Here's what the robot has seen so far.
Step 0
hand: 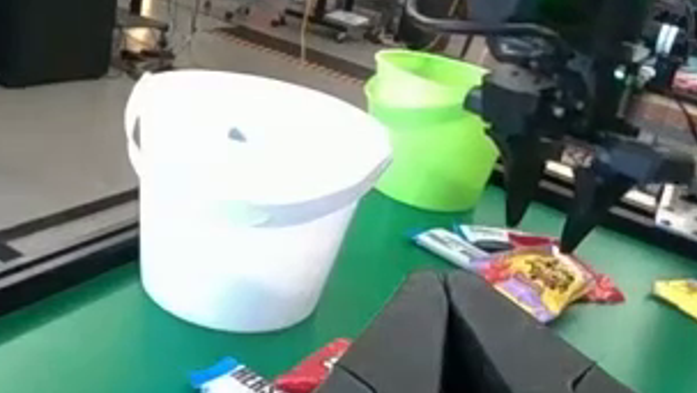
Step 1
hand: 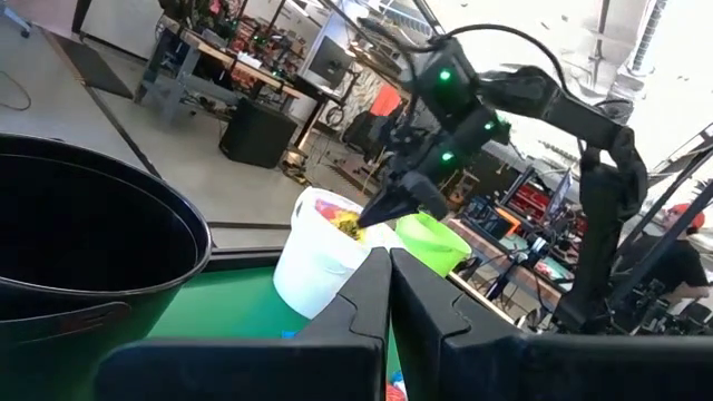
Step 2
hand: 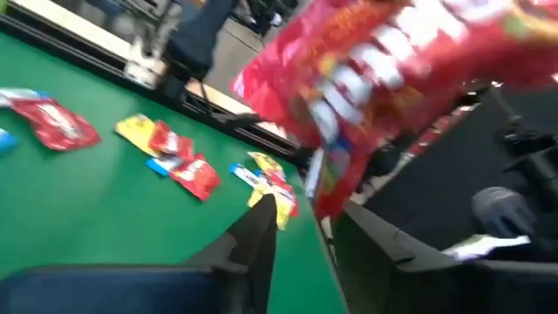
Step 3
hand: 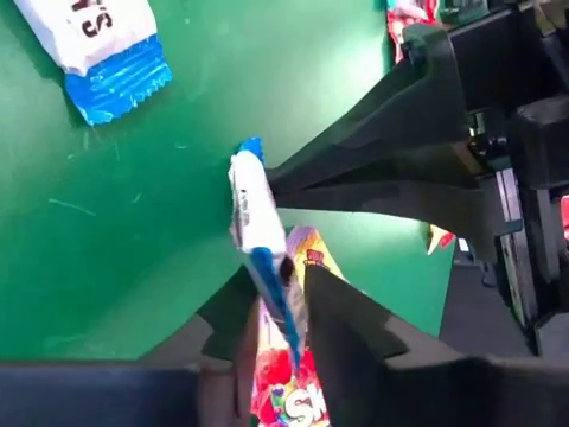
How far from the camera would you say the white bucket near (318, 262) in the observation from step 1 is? Close to 1.3 feet.
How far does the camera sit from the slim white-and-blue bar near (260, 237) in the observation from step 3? Maybe 0.3 feet.
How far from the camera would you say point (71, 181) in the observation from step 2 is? It's roughly 1.1 feet from the lens.
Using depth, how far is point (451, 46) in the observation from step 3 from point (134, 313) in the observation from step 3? Straight line: 0.4 feet.
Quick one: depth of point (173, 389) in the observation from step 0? That's 1.2 feet.
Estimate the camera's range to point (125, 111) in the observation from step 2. Approximately 1.6 feet.
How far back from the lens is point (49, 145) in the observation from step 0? Roughly 9.6 feet from the viewpoint.
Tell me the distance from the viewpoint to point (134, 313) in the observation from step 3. Point (134, 313) in the observation from step 3 sits about 0.3 feet away.
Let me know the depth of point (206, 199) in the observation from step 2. It's 1.5 feet away.
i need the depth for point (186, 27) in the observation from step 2 Its depth is about 1.6 feet.
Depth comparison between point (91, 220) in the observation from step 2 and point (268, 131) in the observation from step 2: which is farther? Point (268, 131) in the observation from step 2 is farther.
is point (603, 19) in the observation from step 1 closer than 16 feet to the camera Yep.
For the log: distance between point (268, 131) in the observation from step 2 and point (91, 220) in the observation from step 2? 1.6 feet
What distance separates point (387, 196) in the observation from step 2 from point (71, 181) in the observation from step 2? Somewhere around 6.6 feet.
